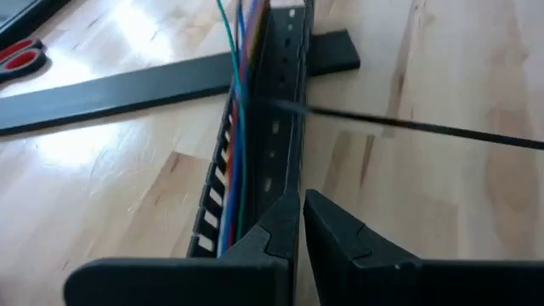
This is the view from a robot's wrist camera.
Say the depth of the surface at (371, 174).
20.2 cm.
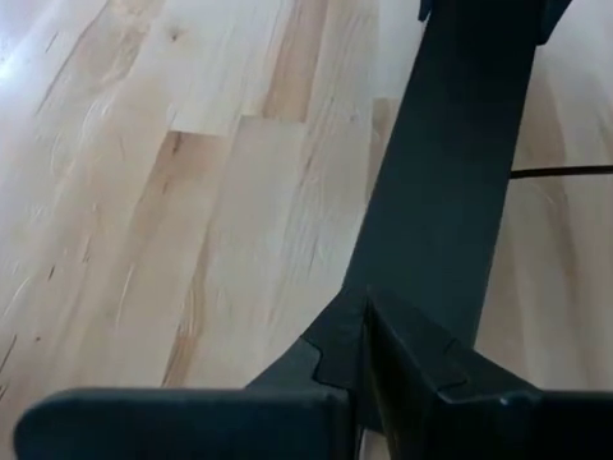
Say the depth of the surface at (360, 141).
27.7 cm.
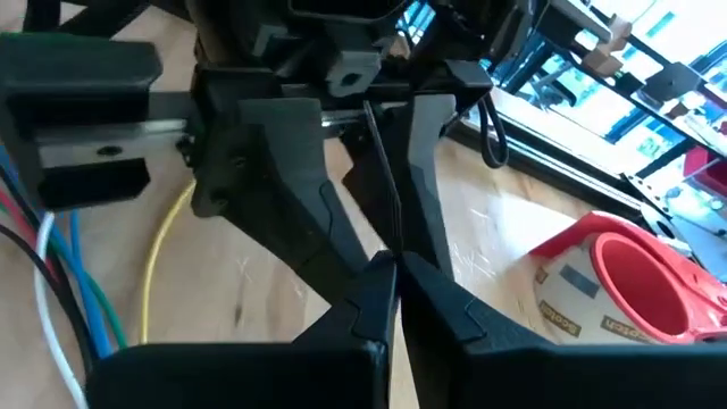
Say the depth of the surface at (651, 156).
280.1 cm.
